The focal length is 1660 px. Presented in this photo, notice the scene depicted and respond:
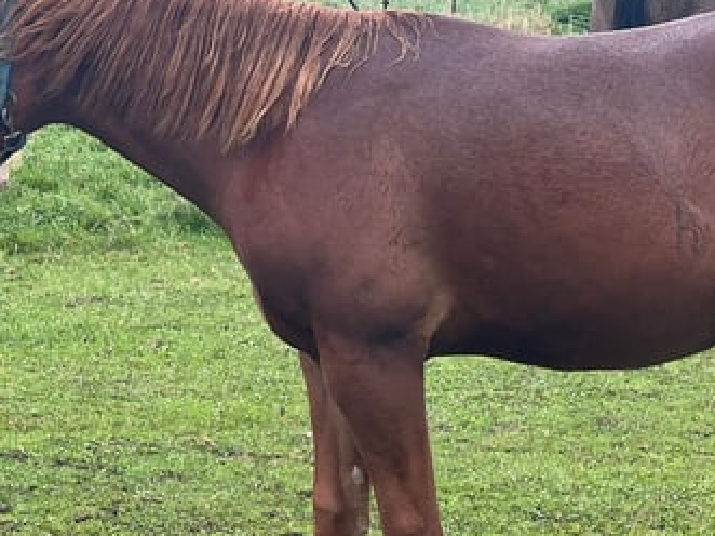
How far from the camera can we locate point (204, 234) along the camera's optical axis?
10.6 meters

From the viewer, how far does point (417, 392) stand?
386cm

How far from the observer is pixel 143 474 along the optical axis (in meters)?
6.28

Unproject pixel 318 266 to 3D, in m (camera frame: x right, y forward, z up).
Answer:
(-0.09, 3.80, 0.00)

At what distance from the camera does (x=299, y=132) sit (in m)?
3.91

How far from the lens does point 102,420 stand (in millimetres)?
6959

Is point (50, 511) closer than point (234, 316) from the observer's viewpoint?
Yes

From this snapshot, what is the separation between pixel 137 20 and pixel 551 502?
258 centimetres

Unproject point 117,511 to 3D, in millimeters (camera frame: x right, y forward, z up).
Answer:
(-840, 5883, -855)

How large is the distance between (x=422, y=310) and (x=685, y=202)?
649 millimetres

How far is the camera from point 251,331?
27.6 ft

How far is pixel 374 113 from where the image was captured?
388cm

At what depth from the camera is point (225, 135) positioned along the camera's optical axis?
158 inches

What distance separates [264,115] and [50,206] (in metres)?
7.02

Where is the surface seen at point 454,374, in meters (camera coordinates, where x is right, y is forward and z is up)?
(0.45, 7.68, -0.50)

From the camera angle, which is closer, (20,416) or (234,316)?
(20,416)

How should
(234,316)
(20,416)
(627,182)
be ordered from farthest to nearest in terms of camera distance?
(234,316) → (20,416) → (627,182)

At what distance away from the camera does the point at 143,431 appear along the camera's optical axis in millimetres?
6810

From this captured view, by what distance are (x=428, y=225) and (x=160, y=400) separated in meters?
3.64

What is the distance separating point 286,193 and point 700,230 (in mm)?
954

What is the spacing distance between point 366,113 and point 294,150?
0.61ft

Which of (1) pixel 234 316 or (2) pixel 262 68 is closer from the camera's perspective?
(2) pixel 262 68

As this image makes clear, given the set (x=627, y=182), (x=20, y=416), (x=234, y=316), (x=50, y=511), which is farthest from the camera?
(x=234, y=316)
